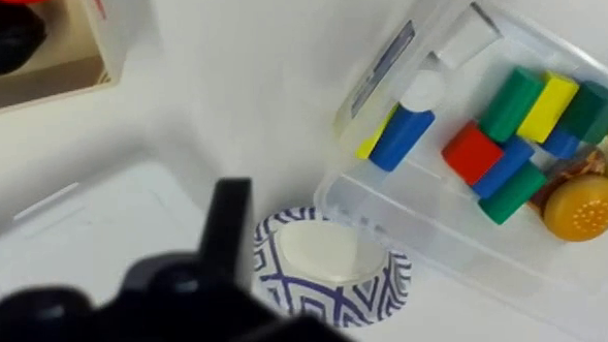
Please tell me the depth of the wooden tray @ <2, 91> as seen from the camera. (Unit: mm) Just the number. 568
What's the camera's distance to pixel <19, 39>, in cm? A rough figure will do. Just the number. 54
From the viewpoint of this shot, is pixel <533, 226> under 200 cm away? yes
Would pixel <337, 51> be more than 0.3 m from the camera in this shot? yes
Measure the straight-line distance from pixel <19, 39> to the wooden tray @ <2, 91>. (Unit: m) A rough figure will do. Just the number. 0.05
